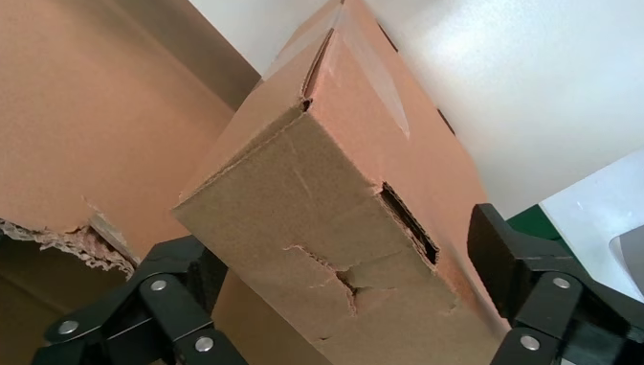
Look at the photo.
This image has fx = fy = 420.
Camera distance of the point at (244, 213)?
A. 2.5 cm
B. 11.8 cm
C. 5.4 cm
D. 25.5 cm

B

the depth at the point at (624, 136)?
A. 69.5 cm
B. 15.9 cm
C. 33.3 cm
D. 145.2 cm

C

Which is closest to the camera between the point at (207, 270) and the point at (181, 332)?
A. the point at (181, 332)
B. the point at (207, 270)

A

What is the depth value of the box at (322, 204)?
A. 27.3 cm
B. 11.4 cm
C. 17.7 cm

B

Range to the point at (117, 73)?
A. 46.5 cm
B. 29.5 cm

B

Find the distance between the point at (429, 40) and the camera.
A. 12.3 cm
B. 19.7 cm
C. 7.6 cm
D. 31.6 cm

D

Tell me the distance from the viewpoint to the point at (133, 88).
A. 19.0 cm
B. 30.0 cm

B

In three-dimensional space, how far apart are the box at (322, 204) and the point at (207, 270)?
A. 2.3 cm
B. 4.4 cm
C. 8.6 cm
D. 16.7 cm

B

